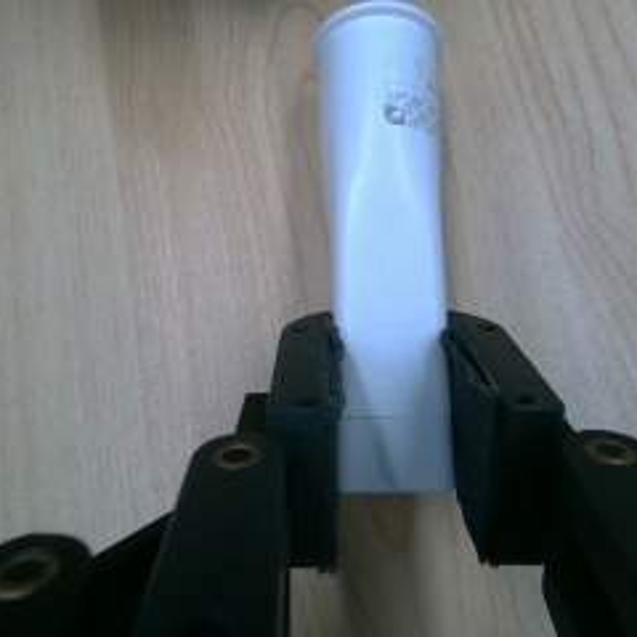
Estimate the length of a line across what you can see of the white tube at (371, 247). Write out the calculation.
Physical span ≈ 1.6 cm
Edges: (333, 249), (442, 246)
Span in pixels = √((442 - 333)² + (249 - 246)²) = 109 px
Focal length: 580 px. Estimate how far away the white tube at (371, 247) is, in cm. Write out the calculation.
Distance from the camera = focal length × physical span / span in pixels = 580 × 1.6 / 109 = 8.5 cm
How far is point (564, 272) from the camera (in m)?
0.121
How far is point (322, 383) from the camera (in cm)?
7.1
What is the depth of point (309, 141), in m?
0.128
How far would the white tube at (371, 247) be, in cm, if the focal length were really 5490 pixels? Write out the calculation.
Distance from the camera = focal length × physical span / span in pixels = 5490 × 1.6 / 109 = 80.6 cm
